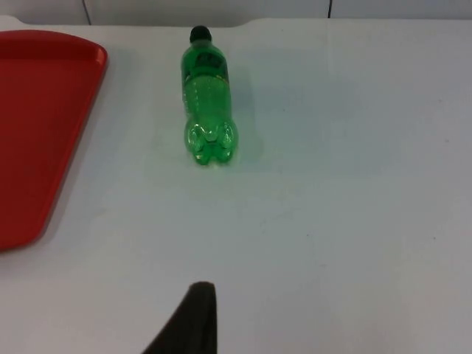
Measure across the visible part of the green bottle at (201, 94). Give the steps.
True span ≈ 5.8 cm
Edge pixels: (182, 96), (230, 93)
Span in pixels = √((230 − 182)² + (96 − 93)²) = 48 px
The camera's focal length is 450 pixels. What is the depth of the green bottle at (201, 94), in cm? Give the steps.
Depth = focal length × true span ÷ span in pixels = 450 × 5.8 ÷ 48 = 54.4 cm
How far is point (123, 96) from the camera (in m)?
0.614
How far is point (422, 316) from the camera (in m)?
0.399
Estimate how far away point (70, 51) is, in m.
0.664
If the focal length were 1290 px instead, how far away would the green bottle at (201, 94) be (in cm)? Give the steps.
Depth = focal length × true span ÷ span in pixels = 1290 × 5.8 ÷ 48 = 155.9 cm
